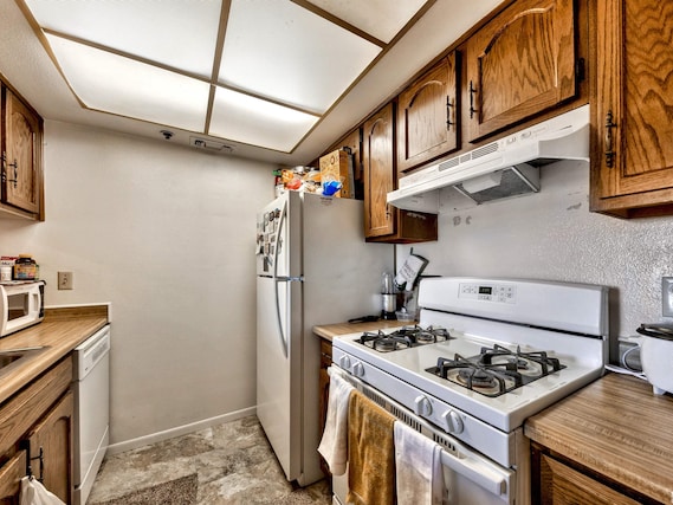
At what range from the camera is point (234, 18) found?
1.18 m

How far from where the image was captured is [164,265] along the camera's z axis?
227 cm

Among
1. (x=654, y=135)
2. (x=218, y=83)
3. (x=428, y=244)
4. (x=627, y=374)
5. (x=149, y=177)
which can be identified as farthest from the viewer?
(x=149, y=177)

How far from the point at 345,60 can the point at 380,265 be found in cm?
121

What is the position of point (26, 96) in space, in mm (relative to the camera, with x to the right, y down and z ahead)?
(-1740, -877, 1683)

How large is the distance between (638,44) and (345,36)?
0.98m

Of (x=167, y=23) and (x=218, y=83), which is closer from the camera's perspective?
(x=167, y=23)

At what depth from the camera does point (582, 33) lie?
0.91m

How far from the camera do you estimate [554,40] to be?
969 millimetres

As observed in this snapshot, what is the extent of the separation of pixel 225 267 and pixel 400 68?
6.28 feet

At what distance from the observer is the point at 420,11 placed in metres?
1.12

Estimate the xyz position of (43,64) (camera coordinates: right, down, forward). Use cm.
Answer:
(-138, -88, 141)

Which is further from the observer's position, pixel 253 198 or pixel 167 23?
pixel 253 198

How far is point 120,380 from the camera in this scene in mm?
2109

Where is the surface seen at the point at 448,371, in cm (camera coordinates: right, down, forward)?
(38, 40, 98)

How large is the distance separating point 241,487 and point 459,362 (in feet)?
5.06

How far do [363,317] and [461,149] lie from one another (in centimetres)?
115

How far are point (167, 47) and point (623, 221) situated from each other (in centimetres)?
197

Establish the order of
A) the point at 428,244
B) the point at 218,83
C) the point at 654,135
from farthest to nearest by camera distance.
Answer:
the point at 428,244 → the point at 218,83 → the point at 654,135

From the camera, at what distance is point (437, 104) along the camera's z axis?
1.41 meters

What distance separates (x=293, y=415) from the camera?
1.68 metres

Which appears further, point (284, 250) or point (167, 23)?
point (284, 250)

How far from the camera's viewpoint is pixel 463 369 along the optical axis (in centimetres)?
97
